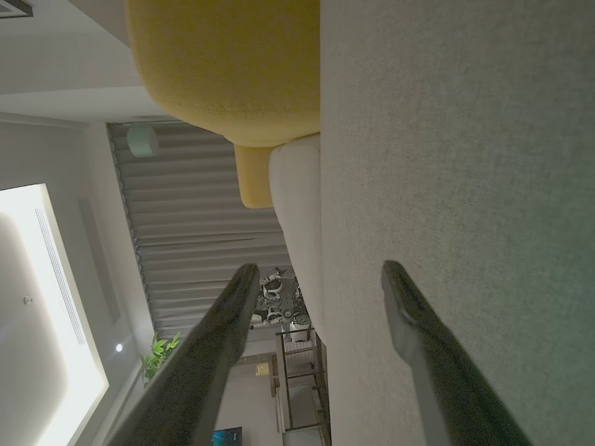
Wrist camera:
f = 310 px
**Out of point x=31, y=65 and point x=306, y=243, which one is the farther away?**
point x=31, y=65

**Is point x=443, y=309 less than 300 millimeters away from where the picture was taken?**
yes

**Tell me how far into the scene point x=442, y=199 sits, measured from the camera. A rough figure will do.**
150 millimeters

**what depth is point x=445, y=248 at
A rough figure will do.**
151 millimeters

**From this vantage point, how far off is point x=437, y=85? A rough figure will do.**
148 millimeters

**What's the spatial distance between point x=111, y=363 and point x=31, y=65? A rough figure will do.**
3259 millimeters

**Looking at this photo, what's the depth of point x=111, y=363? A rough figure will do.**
3611 millimeters

